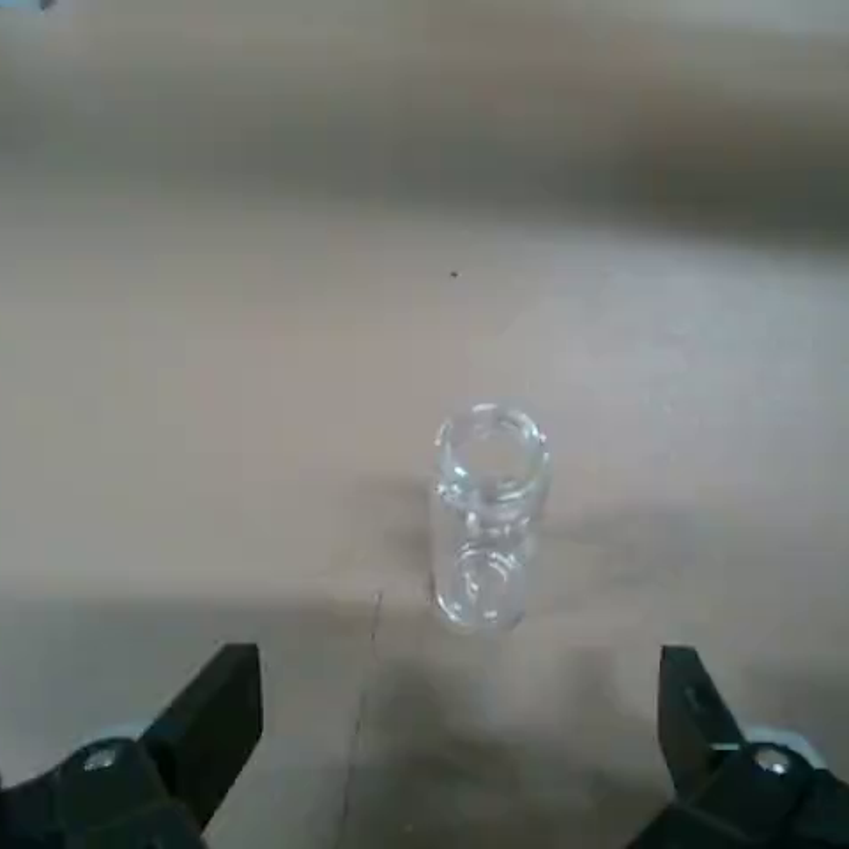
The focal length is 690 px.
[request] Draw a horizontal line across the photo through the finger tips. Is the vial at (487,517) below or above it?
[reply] In the photo, the vial at (487,517) is above the finger tips.
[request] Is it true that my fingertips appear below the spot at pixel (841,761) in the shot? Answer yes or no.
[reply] No.
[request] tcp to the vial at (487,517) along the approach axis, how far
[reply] It's 0.026 meters.
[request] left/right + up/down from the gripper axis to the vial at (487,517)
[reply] Move 0.004 meters right and 0.026 meters up.
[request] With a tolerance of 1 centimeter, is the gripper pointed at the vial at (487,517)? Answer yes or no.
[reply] No
